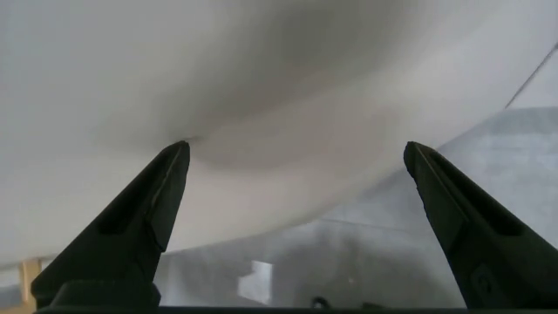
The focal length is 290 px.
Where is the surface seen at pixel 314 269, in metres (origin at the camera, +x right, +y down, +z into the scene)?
(0.089, 0.268, 0.681)

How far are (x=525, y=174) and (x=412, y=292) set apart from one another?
0.301 m

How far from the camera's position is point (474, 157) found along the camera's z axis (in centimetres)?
53.8

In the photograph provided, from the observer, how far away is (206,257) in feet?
2.792

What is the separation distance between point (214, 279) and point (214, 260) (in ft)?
0.177

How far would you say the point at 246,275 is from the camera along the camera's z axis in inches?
30.72

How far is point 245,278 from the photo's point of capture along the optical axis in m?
0.779

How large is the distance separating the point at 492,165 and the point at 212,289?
2.497 ft

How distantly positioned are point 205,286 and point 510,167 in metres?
0.806

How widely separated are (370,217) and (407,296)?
0.169 meters

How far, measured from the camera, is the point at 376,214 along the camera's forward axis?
625 mm

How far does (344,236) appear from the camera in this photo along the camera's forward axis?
653 mm

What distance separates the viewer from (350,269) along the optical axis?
2.085ft

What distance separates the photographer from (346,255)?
64.4cm

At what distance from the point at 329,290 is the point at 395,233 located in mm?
203

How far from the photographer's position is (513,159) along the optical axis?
50.5cm

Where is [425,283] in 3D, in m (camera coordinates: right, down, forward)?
(0.291, 0.247, 0.555)

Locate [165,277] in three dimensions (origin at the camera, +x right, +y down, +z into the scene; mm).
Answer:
(-363, 389, 914)
